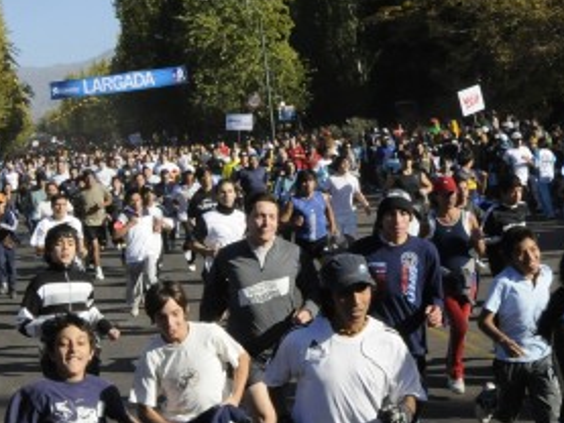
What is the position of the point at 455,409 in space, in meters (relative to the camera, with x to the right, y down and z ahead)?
(1.28, 1.47, 10.66)

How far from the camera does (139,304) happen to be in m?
17.7

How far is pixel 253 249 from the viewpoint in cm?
887

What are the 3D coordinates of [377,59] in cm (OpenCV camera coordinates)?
(431, -683, 6477)

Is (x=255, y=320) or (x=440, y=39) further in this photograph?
(x=440, y=39)

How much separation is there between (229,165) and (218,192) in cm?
1542

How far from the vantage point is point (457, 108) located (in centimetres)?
5660

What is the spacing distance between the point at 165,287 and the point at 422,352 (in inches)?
111

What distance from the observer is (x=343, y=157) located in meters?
18.1

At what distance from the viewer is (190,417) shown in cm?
699

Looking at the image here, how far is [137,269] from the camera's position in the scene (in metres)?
17.0

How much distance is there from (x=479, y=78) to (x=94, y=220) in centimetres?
3192

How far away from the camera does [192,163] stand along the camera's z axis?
42.2 m

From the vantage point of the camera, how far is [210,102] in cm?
6827

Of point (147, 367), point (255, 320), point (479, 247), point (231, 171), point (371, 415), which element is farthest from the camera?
point (231, 171)

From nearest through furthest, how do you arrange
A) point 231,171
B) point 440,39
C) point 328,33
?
point 231,171 → point 440,39 → point 328,33

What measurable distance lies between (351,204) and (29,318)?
7.92 metres

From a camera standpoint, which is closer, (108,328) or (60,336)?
(60,336)

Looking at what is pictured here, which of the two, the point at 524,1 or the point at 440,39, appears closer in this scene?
the point at 524,1

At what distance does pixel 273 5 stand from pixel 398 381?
6180 centimetres

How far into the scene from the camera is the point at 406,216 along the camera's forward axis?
915cm

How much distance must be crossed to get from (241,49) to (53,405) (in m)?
61.2

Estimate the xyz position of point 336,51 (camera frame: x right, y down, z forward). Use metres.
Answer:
(2.59, -7.53, 67.72)
